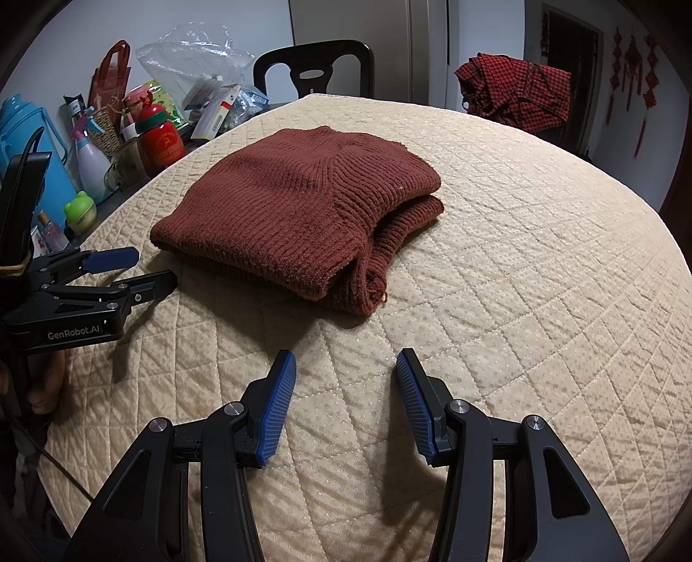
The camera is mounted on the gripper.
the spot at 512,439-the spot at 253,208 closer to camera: spot at 512,439
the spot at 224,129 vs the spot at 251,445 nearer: spot at 251,445
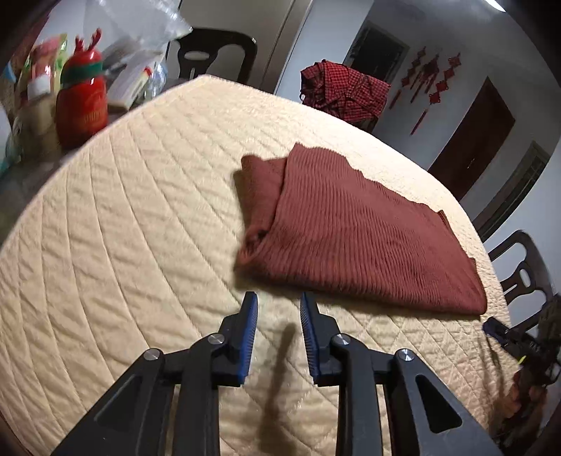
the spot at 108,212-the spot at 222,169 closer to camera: spot at 108,212
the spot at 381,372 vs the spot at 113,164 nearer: spot at 381,372
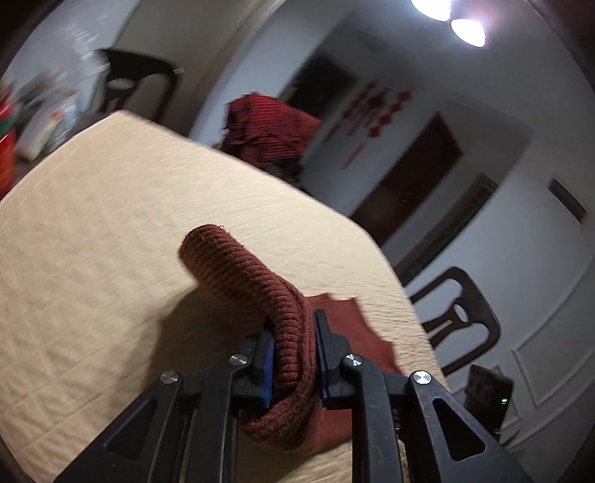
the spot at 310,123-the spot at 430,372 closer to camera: spot at 430,372
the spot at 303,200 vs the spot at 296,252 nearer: spot at 296,252
